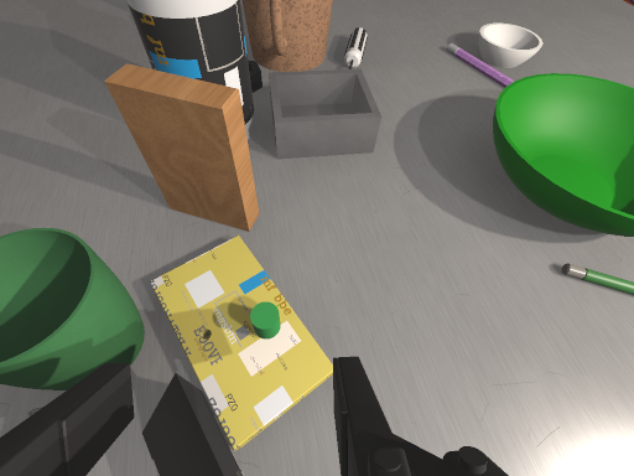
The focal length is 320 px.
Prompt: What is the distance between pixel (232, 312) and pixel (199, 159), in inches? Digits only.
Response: 3.4

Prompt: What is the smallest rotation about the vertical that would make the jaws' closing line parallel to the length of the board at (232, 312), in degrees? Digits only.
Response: 55

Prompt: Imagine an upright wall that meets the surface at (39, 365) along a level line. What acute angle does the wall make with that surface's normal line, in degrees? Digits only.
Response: 89

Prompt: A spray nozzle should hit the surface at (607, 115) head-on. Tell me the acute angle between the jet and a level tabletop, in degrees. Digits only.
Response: 33

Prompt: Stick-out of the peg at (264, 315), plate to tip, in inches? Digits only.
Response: 0.6

